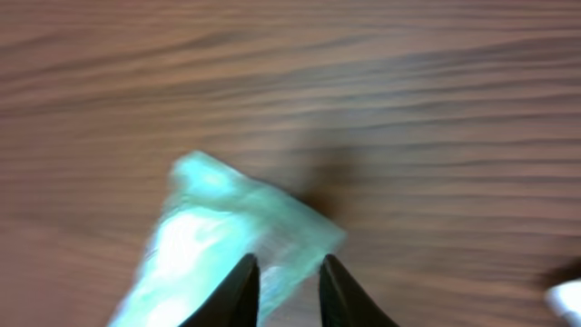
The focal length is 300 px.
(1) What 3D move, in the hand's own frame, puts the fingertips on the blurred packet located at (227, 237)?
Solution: left: 0.033 m, then down: 0.032 m, then forward: 0.056 m
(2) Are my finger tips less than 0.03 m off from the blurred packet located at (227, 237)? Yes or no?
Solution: no
